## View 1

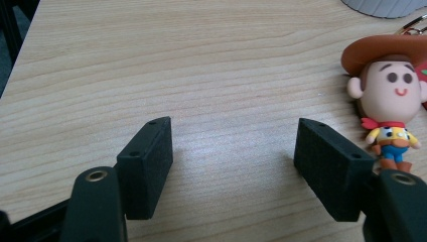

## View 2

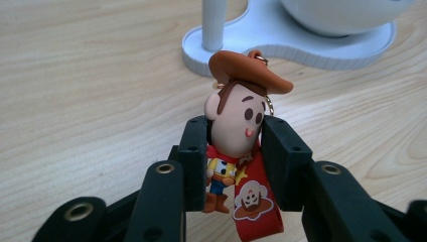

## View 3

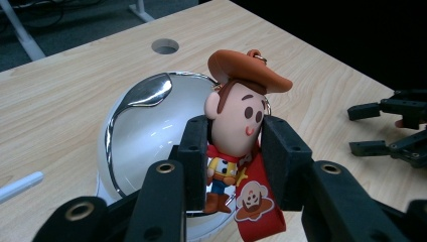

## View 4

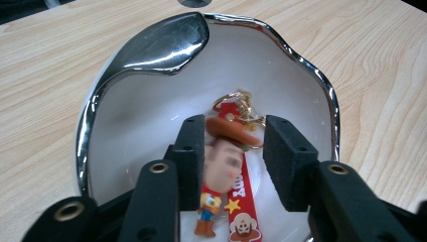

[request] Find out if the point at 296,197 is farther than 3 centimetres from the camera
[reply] Yes
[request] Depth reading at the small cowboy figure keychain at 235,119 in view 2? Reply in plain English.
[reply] The estimated depth of the small cowboy figure keychain at 235,119 in view 2 from the camera is 11.1 centimetres.
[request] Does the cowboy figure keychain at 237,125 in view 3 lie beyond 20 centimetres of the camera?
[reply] No
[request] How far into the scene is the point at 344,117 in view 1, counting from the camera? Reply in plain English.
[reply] Relative to the camera, the point at 344,117 in view 1 sits at a depth of 17.4 centimetres.
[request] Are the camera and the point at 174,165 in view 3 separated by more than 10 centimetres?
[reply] No
